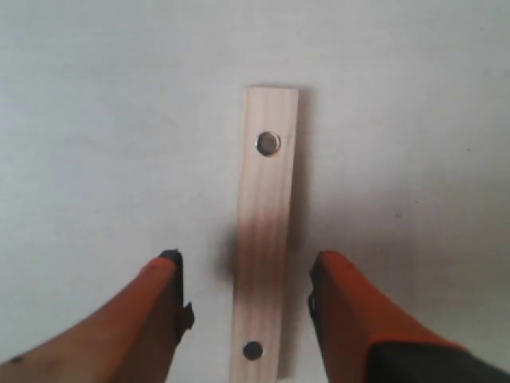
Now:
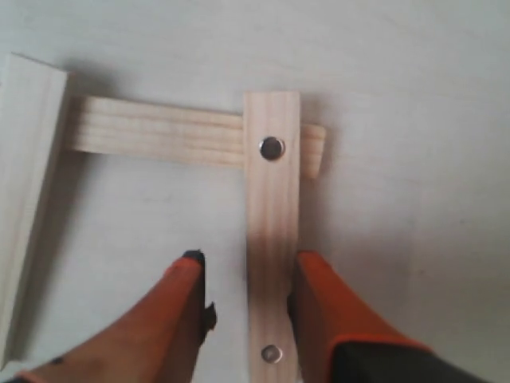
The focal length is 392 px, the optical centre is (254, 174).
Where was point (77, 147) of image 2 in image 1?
out of view
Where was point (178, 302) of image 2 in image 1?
on the gripper
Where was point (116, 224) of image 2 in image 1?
out of view
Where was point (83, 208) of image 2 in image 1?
out of view
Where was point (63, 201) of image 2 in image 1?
out of view
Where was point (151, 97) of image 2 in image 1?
out of view
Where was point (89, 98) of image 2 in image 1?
out of view
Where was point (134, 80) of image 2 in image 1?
out of view
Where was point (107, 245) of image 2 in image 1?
out of view
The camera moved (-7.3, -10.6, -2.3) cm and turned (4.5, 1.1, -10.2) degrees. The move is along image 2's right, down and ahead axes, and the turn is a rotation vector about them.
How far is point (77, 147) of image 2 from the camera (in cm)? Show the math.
Same point in image 1: out of view, so can't triangulate
Depth ≈ 12.6 cm
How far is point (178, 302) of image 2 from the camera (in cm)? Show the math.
Same point in image 1: it moves with the camera, so can't triangulate
Depth ≈ 8.5 cm
